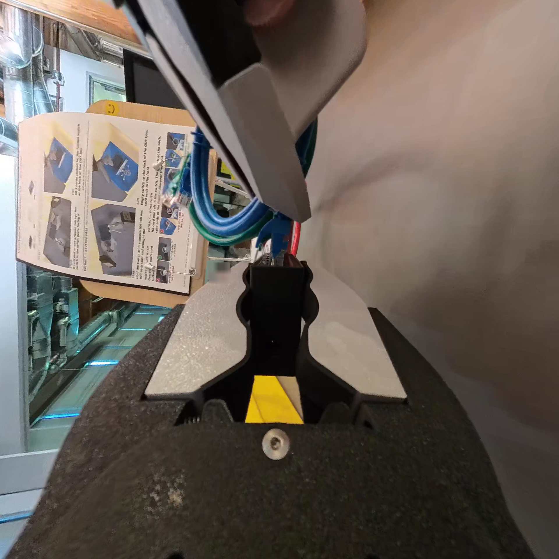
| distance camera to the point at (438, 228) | 14.3 cm |
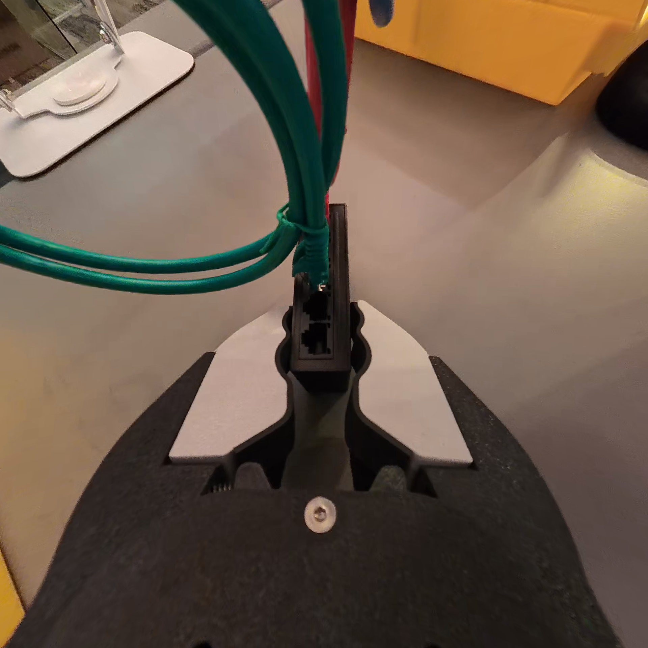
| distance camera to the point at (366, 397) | 7.8 cm |
